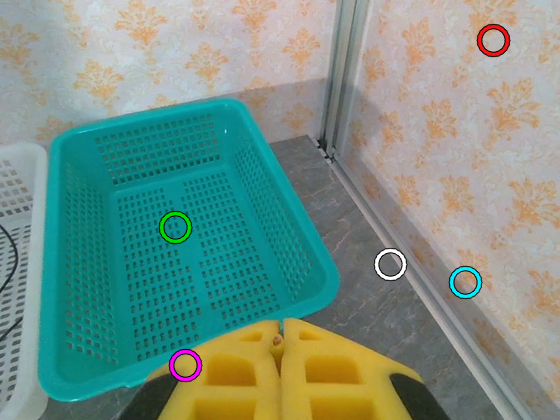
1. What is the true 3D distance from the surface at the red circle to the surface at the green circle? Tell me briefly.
Roughly 16.7 inches.
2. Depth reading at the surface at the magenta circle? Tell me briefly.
2.6 inches, roughly.
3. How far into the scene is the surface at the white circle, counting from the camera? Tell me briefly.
About 17.9 inches.
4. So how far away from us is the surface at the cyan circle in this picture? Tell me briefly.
Roughly 17.1 inches from the viewpoint.
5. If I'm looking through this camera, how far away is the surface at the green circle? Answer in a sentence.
It's about 18.8 inches away.
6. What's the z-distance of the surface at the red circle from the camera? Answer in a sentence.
It's 12.4 inches away.
